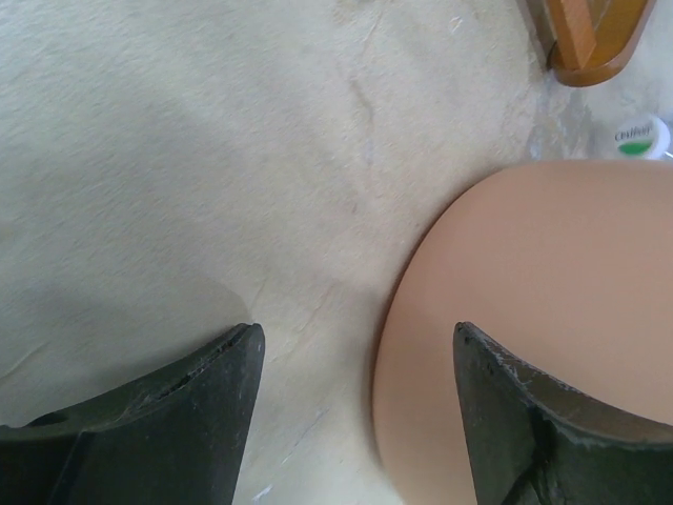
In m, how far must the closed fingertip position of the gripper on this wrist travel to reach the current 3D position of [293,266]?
0.035

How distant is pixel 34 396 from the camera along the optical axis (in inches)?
4.80

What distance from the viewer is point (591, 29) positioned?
0.733ft

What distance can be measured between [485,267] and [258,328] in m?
0.094

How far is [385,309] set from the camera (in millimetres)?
203

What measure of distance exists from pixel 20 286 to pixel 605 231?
183 millimetres

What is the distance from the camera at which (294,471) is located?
18.8 centimetres

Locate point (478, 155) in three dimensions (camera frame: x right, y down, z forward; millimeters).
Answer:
(73, -50, 226)

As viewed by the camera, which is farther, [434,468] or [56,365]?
[434,468]

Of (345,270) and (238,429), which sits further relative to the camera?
(345,270)

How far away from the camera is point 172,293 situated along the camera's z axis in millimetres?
139

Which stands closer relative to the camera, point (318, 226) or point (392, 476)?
point (318, 226)

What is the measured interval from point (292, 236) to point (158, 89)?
0.062 meters

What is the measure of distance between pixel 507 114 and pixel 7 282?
0.222 meters

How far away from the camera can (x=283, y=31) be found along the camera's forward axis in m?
0.144

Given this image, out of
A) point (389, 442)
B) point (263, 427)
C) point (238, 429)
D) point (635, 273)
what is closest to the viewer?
point (238, 429)

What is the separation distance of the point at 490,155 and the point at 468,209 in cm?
4.9

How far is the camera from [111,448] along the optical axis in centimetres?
6.7

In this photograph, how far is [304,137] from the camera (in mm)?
157

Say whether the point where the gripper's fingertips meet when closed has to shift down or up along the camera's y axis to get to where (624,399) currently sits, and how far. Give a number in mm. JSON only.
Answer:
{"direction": "down", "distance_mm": 20}

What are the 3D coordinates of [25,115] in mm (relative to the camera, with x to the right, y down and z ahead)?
(-70, -31, 109)

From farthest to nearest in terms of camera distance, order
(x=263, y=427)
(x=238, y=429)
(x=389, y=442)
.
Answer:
1. (x=389, y=442)
2. (x=263, y=427)
3. (x=238, y=429)

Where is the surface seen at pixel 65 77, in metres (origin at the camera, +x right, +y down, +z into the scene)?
(-0.063, -0.041, 0.112)

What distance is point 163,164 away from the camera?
0.426 ft

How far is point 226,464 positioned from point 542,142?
0.808 ft

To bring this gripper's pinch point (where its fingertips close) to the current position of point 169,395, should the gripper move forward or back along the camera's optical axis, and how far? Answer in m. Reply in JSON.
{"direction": "back", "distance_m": 0.060}

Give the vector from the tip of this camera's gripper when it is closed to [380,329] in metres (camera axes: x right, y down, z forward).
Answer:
(0.013, 0.010, 0.056)
